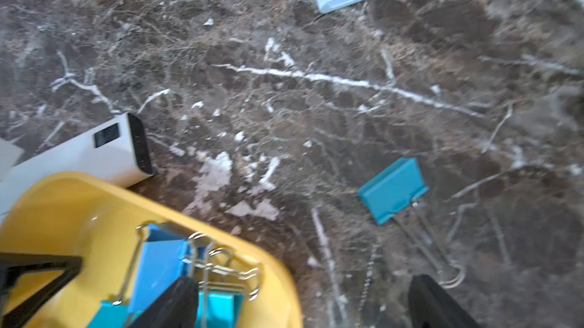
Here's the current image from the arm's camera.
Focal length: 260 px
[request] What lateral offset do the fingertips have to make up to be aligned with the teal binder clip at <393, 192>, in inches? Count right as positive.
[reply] +3.0
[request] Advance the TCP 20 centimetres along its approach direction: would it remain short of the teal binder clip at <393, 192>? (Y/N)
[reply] N
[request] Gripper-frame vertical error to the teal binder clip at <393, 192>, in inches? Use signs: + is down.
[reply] +1.7
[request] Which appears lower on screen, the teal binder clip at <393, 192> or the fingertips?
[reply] the fingertips
